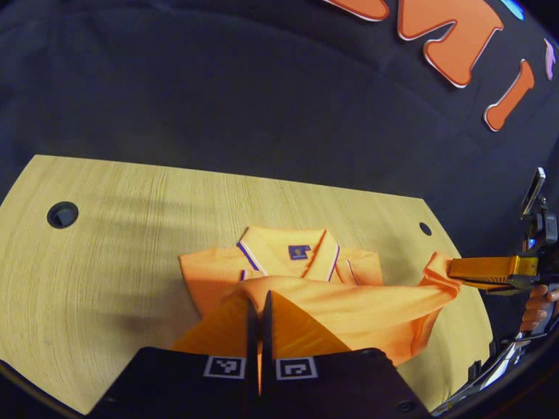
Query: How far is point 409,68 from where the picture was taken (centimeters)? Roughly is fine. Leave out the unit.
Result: 27
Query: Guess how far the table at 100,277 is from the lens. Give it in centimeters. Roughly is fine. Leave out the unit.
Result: 22
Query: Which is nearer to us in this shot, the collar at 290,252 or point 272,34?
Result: point 272,34
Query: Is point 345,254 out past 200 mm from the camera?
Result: yes
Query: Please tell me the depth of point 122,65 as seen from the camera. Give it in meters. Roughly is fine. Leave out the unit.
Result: 0.20
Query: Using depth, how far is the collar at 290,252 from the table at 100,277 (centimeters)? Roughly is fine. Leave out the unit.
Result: 28
